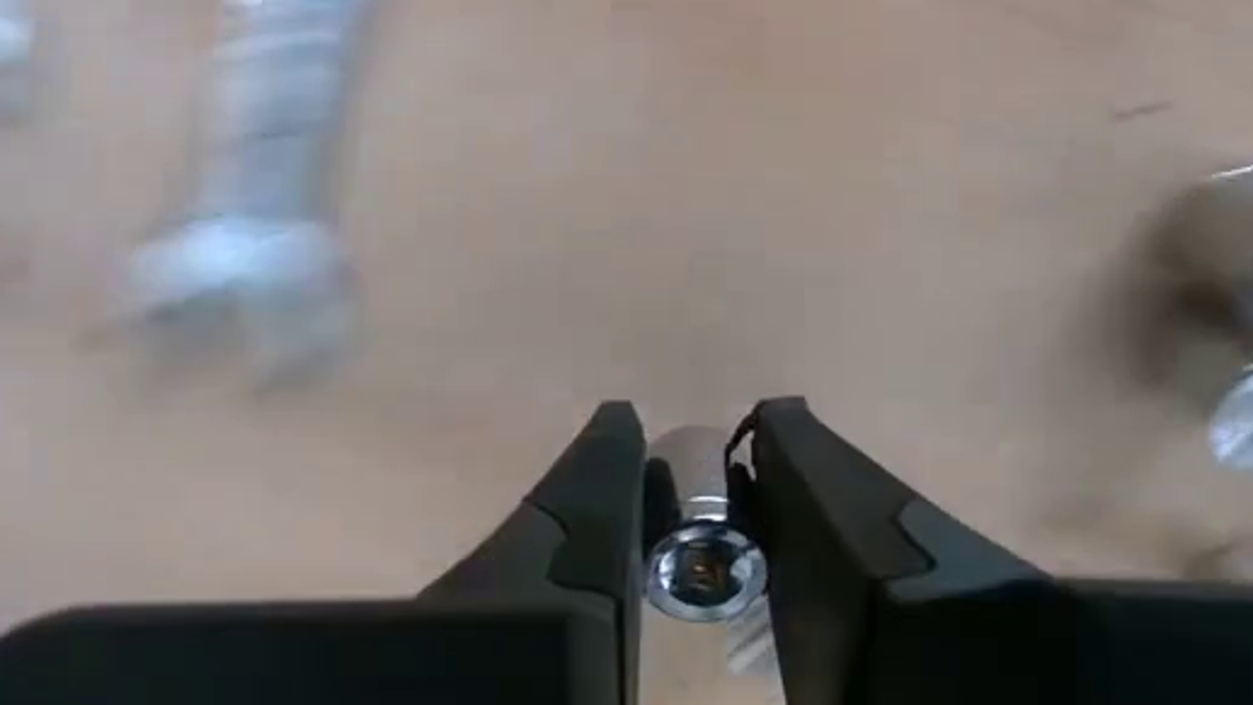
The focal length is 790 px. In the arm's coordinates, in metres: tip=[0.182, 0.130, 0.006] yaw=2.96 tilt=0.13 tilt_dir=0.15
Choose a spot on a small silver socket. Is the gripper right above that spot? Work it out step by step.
Small silver socket: pixel (704, 553)
Going straight down, the gripper lands at: (700, 435)
Error right in the picture ≈ 0.001 m
Error up in the picture ≈ -0.002 m
Picture right, in the arm's axes = (cos(yaw), sin(yaw)) = (cos(2.96), sin(2.96)) = (-0.984, 0.181)
Picture up, in the arm's axes = (-sin(yaw), cos(yaw)) = (-0.181, -0.984)
Move = error right × picture right + error up × picture up = 0.001 × (-0.984, 0.181) + (-0.002) × (-0.181, -0.984) = (-0.001, 0.002) m
New position = tip + move = (0.182, 0.130) + (-0.001, 0.002) = (0.181, 0.132) m
Length of the move = √((-0.001)² + 0.002²) = 0.002 m
Lined up (within 0.02 m)? 0.002 < 0.02, so yes
